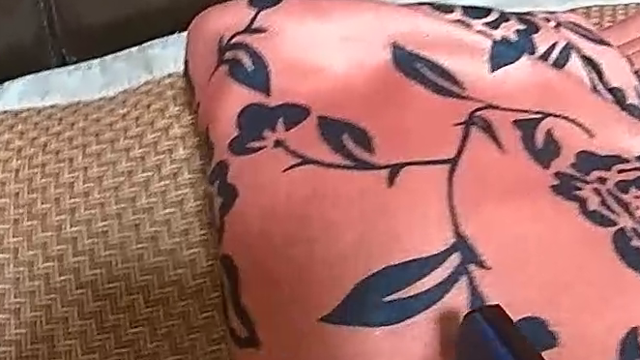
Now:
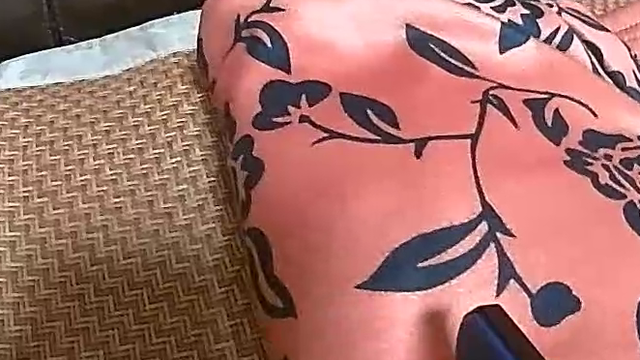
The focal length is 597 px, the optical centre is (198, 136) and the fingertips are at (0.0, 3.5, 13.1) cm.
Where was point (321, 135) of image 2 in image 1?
[294, 160]
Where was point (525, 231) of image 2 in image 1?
[501, 262]
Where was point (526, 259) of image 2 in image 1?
[500, 292]
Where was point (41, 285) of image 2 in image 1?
[27, 307]
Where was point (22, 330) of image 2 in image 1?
[7, 351]
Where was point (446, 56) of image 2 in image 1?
[432, 76]
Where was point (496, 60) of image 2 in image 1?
[486, 79]
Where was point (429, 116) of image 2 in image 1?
[408, 140]
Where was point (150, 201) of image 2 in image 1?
[136, 225]
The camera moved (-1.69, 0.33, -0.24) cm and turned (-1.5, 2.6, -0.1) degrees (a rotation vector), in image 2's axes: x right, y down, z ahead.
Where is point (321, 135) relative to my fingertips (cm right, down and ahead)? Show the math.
Same point in image 1: (294, 160)
Lens distortion: small
Without the rotation = (294, 160) rotated by (1.5, -2.6, 0.1) degrees = (266, 144)
Shift in x = 266 - 321 = -55 px
Pixels from centre = 266 - 198 = 68 px
Depth = (focal length * move right - pixels from centre * move ahead) / shift = (597 * (-1.69) - 68 * (-0.24)) / (-55) = (-1008.93 - (-16.32)) / (-55) = -992.61 / (-55) = 18.0 cm
Right of the camera = (x - centre x) * depth / focal length = (321 - 198) * 18.0 / 597 = 3.7 cm
Down from the camera = (y - centre y) * depth / focal length = (135 - 136) * 18.0 / 597 = 0.0 cm
Offset = (right, down, depth) - fingertips = (3.7, 0.0, 18.0) - (0.0, 3.5, 13.1) = (3.7, -3.5, 4.9) cm
Between the fingers? no
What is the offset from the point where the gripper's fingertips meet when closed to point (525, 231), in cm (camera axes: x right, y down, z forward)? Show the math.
Same point in image 1: (501, 262)
Lens distortion: too large to triangulate
Depth ≈ 14.2 cm
Right of the camera ≈ 8.8 cm
Down from the camera ≈ 2.6 cm
Offset = (right, down, depth) - fingertips = (8.8, 2.6, 14.2) - (0.0, 3.5, 13.1) = (8.8, -0.9, 1.1) cm
Between the fingers? no
